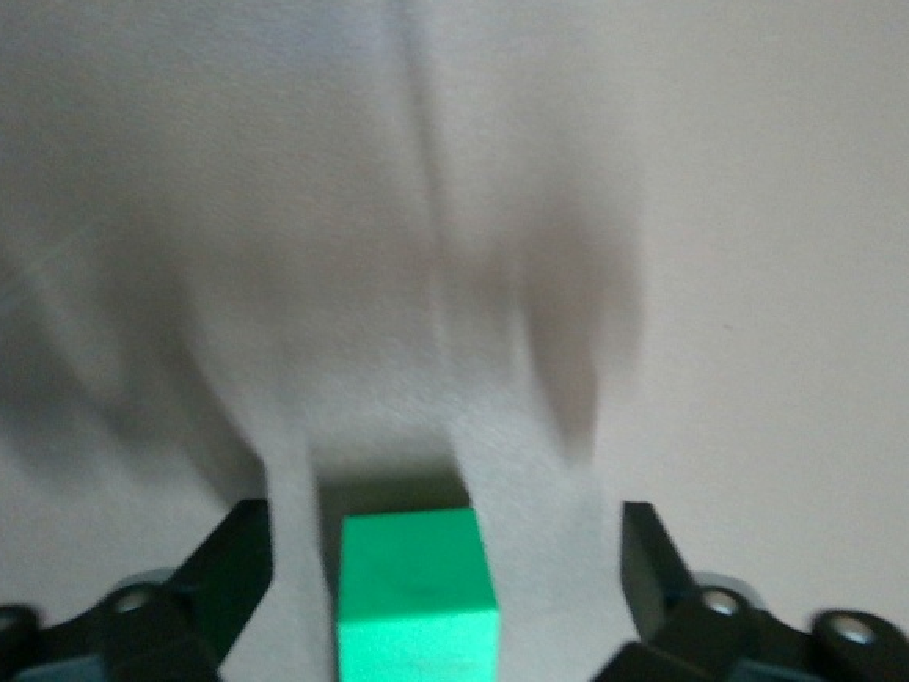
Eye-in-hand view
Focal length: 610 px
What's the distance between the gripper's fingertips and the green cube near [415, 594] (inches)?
1.2
